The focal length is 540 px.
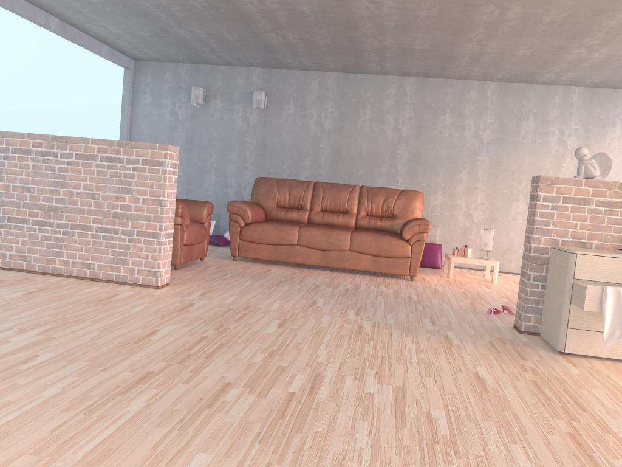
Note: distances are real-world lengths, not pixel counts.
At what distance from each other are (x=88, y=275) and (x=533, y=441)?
10.8 ft

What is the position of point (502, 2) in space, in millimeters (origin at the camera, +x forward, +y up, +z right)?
(4343, 1859, 1540)

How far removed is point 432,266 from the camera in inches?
271

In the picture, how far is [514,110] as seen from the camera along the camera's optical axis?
6980mm

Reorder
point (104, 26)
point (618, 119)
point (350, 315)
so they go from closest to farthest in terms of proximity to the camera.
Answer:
point (350, 315) < point (104, 26) < point (618, 119)

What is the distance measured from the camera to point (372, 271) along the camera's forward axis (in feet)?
18.5

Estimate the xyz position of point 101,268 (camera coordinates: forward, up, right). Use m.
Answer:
(4.03, -0.26, -1.56)

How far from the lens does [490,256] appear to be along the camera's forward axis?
713cm

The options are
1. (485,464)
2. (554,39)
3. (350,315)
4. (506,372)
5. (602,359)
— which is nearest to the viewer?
(485,464)

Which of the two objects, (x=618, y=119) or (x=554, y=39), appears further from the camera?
(x=618, y=119)

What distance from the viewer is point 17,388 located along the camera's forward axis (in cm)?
194

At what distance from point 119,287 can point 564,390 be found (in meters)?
2.92

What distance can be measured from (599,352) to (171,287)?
9.45 feet

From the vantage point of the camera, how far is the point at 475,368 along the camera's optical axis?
270 cm

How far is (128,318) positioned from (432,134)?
17.1ft

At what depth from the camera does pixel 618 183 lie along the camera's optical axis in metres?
3.45

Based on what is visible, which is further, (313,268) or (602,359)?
(313,268)

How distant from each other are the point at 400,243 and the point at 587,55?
2712 mm

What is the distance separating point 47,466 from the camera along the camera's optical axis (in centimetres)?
145

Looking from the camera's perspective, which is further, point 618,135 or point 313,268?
point 618,135

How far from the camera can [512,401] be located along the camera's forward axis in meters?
2.28

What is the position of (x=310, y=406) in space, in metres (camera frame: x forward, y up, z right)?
(2.03, -0.65, 0.00)

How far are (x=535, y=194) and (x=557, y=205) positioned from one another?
6.1 inches
